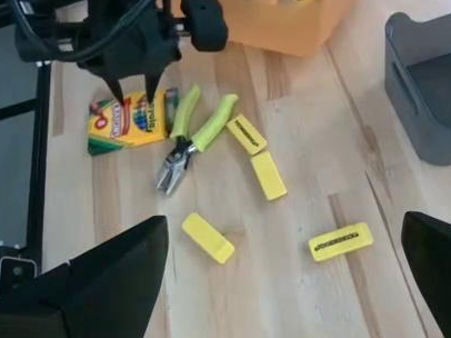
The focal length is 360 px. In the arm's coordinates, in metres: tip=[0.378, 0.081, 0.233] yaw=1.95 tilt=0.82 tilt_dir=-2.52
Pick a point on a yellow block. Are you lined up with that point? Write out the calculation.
Yellow block: at (198, 229)
Where the gripper would land, going straight down: (338, 304)
Offset right in the picture ≈ -0.131 m
Offset up in the picture ≈ 0.072 m
Picture right, in the arm's axes = (cos(yaw), sin(yaw)) = (cos(1.95), sin(1.95)) = (-0.370, 0.929)
Picture up, in the arm's axes = (-sin(yaw), cos(yaw)) = (-0.929, -0.370)
Move = offset right × picture right + offset up × picture up = -0.131 × (-0.370, 0.929) + 0.072 × (-0.929, -0.370) = (-0.018, -0.148) m
Goal = tip + move = (0.378, 0.081) + (-0.018, -0.148) = (0.360, -0.067) m
Length of the move = √((-0.018)² + (-0.148)²) = 0.149 m
Lined up (within 0.02 m)? 0.149 ≥ 0.02, so no
